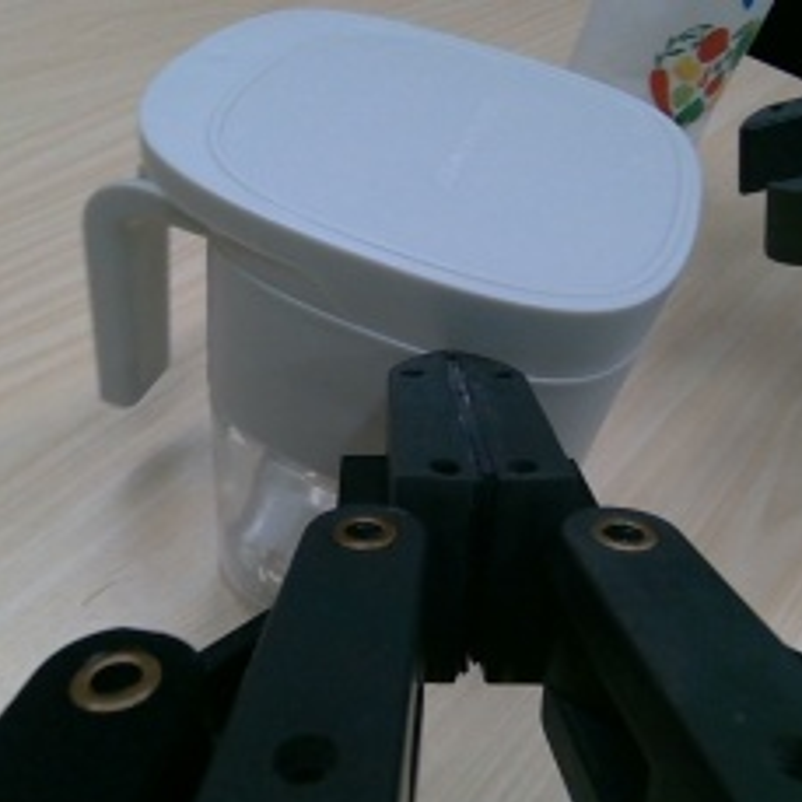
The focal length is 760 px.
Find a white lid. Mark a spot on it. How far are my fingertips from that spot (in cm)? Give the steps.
Where the fingertips would meet: pixel (467, 434), depth ≈ 11.2 cm
White lid: pixel (411, 211), depth ≈ 11.6 cm
Ahead = object depth - fingertip depth = 11.6 - 11.2 = 0.4 cm
Right of the fingertips ≈ -0.8 cm
Down from the fingertips ≈ -3.4 cm
Straight-line distance = √(ahead² + right² + down²) = √(0.4² + (-0.8)² + (-3.4)²) = 3.5 cm
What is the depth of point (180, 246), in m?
0.274
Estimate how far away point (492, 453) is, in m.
0.084
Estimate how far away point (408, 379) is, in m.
0.103
